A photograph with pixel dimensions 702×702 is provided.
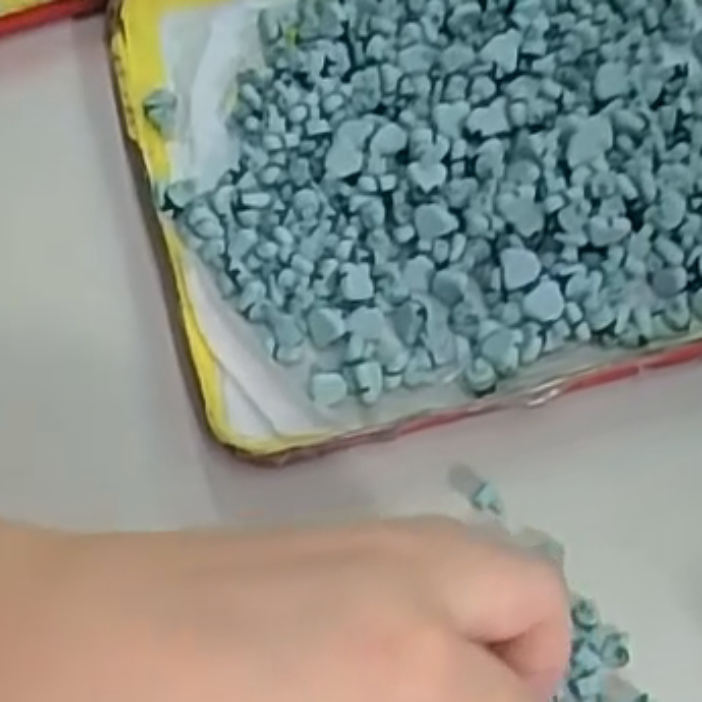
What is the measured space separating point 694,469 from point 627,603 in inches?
1.85

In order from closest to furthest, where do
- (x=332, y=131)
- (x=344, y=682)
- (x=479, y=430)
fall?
(x=344, y=682) → (x=479, y=430) → (x=332, y=131)

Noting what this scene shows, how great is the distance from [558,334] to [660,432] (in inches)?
1.64

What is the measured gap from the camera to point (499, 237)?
1.210 ft

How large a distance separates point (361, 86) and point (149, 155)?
0.074 meters

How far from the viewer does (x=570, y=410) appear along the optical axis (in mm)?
341

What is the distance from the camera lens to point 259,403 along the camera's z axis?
35.0 cm

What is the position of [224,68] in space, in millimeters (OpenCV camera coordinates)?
(-44, -97, 421)

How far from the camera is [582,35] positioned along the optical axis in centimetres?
41.2

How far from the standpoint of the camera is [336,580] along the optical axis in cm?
22.7

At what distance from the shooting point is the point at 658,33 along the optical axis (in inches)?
16.54

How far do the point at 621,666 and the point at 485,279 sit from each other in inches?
4.97

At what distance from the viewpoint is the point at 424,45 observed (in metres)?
0.412

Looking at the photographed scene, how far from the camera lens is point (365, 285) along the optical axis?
0.362 meters

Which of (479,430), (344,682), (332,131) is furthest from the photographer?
(332,131)

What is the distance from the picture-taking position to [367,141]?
1.265 ft

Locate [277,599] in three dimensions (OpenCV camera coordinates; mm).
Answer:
(-14, 48, 221)

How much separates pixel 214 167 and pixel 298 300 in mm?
61

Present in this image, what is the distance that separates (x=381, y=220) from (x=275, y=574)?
174mm

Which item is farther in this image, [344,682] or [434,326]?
[434,326]

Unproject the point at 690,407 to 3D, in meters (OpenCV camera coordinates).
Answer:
(0.100, 0.017, 0.344)

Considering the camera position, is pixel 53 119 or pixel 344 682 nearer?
pixel 344 682

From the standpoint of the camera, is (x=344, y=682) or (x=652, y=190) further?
(x=652, y=190)
